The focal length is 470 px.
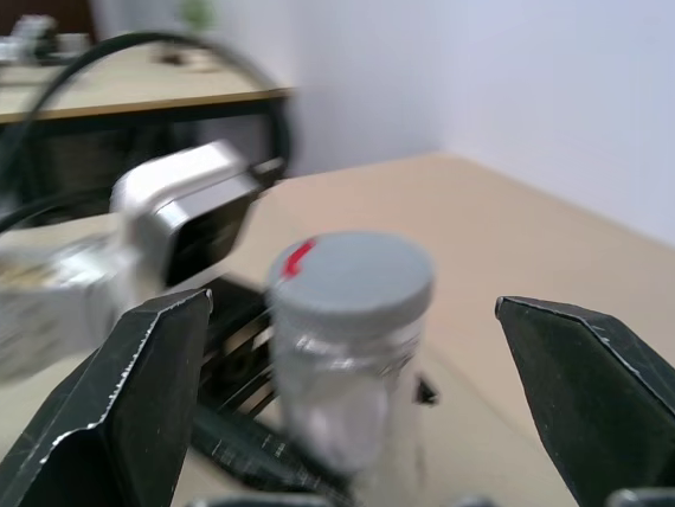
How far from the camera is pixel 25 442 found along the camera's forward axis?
0.181 ft

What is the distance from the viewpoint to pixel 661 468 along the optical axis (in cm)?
6.1

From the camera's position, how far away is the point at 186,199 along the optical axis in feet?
0.511

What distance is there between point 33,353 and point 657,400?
25.2 centimetres

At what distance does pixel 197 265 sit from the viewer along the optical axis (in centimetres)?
17.9

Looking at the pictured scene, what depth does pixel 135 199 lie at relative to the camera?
5.97 inches

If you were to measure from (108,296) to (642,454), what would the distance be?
0.213 metres

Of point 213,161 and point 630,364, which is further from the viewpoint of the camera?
point 213,161

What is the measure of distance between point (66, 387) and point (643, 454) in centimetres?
7.9

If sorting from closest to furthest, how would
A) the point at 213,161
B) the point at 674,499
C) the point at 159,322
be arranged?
the point at 674,499 → the point at 159,322 → the point at 213,161

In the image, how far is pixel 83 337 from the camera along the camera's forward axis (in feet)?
0.742

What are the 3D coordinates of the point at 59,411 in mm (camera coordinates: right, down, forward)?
(-36, 20, 58)

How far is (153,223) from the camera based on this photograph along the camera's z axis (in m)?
0.152

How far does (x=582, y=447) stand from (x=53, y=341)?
23.3 cm

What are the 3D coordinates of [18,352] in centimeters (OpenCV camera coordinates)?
(-15.6, 4.8, 21.8)

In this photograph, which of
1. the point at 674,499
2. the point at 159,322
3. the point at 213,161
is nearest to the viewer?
the point at 674,499

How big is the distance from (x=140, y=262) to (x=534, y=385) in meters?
0.135

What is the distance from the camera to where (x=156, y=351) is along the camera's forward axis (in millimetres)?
70

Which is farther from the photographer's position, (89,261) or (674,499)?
(89,261)

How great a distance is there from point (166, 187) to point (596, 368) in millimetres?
132

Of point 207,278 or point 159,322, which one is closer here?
point 159,322

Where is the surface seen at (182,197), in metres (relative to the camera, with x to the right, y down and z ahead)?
(-0.052, -0.019, 0.156)

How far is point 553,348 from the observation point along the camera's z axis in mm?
83
